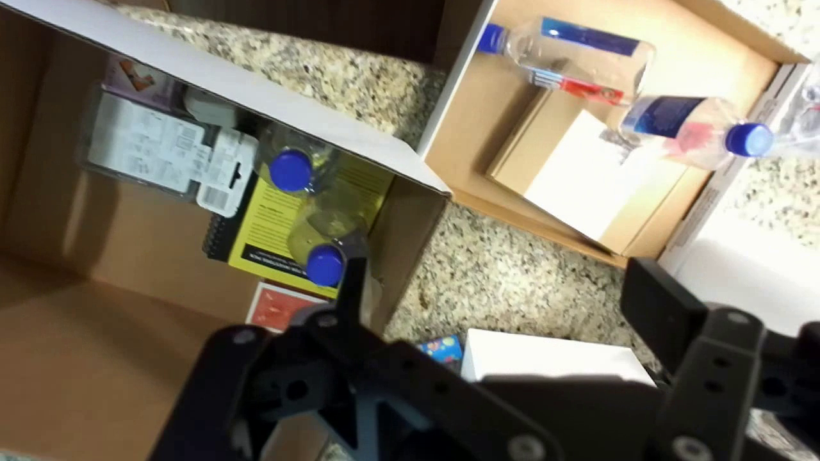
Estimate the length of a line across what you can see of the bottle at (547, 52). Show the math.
Physical size ≈ 17.3 cm
Endpoints: (481, 36), (643, 77)
Size in the image = √((643 - 481)² + (77 - 36)²) = 167 px
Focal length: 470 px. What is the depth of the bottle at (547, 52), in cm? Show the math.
Distance from the camera = focal length × physical size / size in the image = 470 × 17.3 / 167 = 48.7 cm
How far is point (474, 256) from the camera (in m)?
0.64
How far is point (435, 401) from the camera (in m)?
0.08
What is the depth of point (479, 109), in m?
0.57
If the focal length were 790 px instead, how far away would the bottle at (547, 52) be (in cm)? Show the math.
Distance from the camera = focal length × physical size / size in the image = 790 × 17.3 / 167 = 81.8 cm
